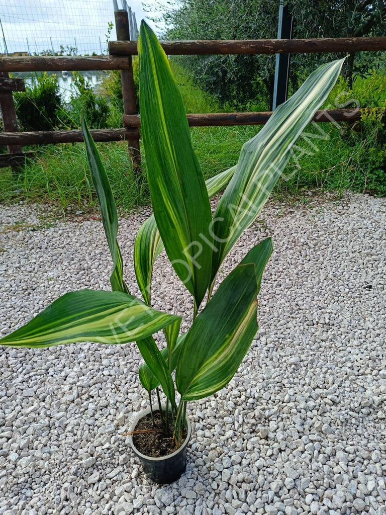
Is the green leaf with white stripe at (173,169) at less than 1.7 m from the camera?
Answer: Yes
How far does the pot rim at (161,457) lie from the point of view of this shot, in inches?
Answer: I'd estimate 62.2 in.
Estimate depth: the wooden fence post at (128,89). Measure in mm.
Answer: 3687 mm.
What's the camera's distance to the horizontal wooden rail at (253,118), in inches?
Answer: Maybe 148.0 in.
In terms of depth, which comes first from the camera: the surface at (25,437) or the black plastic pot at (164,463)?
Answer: The closer one is the black plastic pot at (164,463).
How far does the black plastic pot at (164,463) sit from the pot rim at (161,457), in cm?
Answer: About 2.5 cm, straight-line.
